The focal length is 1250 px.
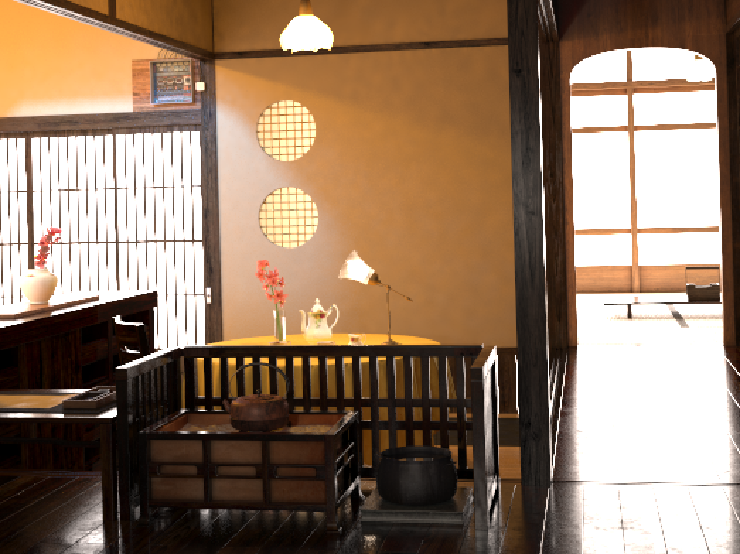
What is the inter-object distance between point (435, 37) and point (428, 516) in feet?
16.1

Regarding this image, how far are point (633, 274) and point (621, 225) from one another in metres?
4.23

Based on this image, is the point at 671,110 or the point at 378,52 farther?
the point at 671,110

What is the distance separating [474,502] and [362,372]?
2.04 meters

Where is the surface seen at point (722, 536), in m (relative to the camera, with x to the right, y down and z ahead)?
(1.04, 0.76, 3.81)

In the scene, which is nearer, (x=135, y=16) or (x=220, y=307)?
(x=135, y=16)

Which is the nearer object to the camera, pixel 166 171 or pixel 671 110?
pixel 166 171

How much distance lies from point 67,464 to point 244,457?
217 cm

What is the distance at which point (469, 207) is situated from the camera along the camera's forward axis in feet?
27.5

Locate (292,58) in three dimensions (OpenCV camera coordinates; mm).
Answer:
(-533, -1496, 8494)

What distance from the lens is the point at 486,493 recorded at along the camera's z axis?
3.92m

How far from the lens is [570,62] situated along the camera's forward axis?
8.18 metres

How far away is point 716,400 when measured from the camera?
6.14 m

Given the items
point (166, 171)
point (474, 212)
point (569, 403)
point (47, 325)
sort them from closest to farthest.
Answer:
point (47, 325) → point (569, 403) → point (474, 212) → point (166, 171)

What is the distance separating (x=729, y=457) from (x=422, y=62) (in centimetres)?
418

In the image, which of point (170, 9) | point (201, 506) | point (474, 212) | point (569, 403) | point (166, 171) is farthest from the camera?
point (166, 171)

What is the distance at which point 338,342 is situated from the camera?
6719mm

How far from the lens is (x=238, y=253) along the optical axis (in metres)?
8.66

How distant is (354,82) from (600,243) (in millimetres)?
8662

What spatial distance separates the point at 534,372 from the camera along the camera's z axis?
14.7 feet

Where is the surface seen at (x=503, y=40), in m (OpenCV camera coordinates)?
(0.88, -1.57, 8.24)

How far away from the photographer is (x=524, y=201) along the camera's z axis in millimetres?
4439

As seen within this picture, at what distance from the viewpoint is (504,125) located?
829 cm
